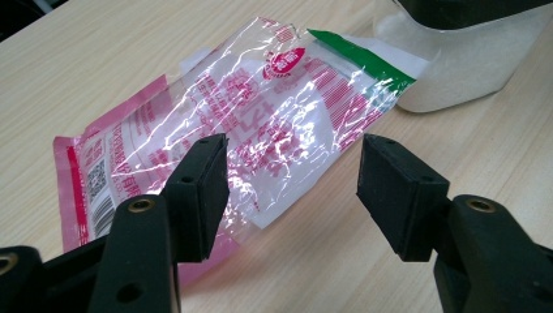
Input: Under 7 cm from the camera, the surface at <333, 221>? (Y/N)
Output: N
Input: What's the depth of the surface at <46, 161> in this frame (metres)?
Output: 0.233 m
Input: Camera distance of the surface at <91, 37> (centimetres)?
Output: 32.1 cm
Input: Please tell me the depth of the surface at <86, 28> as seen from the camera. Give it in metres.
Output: 0.335 m
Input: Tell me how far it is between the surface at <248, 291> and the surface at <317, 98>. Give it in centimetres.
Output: 11.0 cm
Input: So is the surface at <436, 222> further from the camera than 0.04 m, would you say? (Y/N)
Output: Y
